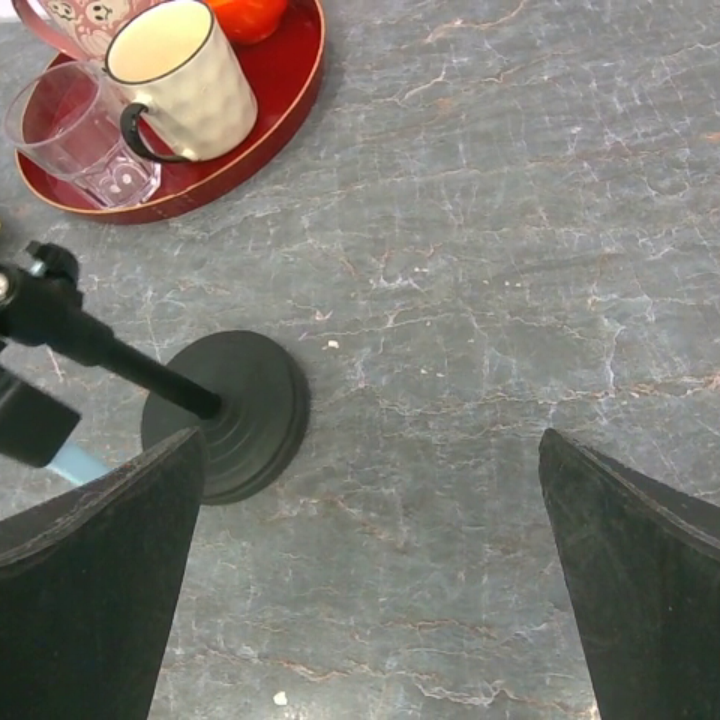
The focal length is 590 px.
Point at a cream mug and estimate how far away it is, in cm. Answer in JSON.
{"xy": [170, 59], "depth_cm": 43.1}
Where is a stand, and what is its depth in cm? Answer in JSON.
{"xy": [234, 386], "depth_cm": 36.6}
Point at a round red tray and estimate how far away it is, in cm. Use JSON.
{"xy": [284, 63], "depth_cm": 51.0}
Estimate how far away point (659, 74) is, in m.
0.410
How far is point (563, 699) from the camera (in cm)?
26.9
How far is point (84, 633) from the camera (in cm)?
8.8
